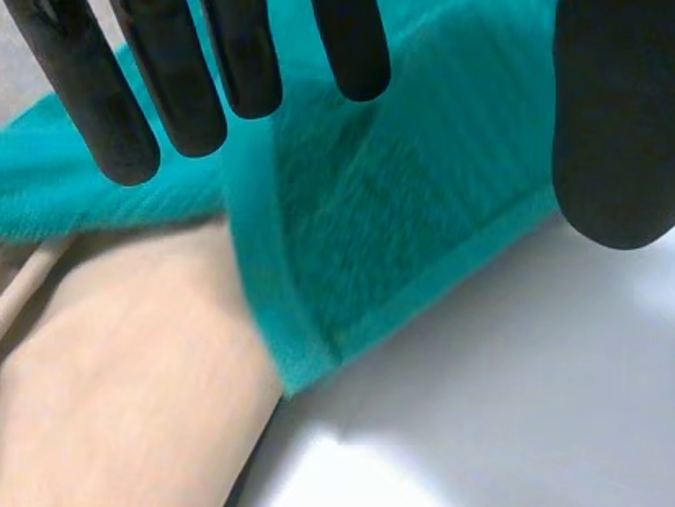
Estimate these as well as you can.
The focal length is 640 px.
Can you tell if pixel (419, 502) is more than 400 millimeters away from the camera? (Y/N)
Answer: N
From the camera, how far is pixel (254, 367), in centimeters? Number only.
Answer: 19.3
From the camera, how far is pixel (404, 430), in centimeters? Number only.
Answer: 16.9
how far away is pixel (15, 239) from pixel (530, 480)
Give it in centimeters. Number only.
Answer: 24.1
